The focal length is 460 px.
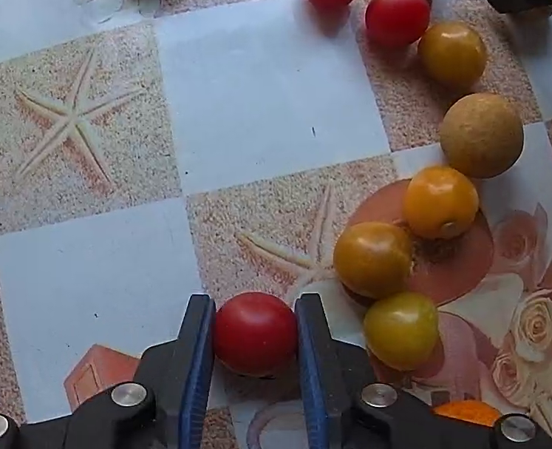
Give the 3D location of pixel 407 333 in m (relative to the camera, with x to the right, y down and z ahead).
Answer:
(0.035, 0.030, 0.117)

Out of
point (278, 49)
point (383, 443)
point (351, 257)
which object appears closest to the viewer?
point (383, 443)

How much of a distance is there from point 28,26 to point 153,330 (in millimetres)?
117

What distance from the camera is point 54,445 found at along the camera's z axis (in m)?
0.07

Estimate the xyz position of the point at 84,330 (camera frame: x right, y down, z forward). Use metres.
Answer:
(-0.057, 0.033, 0.127)

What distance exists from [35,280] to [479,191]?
146 mm

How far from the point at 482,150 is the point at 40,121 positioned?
140mm

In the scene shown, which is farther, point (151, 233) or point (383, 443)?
point (151, 233)

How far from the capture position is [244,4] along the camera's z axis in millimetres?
144

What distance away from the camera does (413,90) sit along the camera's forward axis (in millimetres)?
145

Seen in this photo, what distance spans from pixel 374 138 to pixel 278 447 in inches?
3.96

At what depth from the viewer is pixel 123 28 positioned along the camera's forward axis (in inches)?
5.52

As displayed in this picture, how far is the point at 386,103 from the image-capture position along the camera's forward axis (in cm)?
14.3

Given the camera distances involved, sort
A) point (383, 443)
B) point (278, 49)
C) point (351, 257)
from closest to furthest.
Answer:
point (383, 443) < point (351, 257) < point (278, 49)

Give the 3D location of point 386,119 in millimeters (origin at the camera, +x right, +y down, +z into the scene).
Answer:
(36, -34, 142)

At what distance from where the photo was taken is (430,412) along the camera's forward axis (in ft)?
0.24

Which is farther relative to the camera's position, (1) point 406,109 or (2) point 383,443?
(1) point 406,109

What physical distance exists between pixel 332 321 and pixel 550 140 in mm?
105

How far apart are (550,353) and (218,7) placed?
168mm

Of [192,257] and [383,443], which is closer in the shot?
[383,443]

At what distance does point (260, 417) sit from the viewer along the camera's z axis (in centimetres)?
12.8

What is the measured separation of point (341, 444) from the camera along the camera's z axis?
0.07m

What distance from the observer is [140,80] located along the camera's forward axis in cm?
13.8
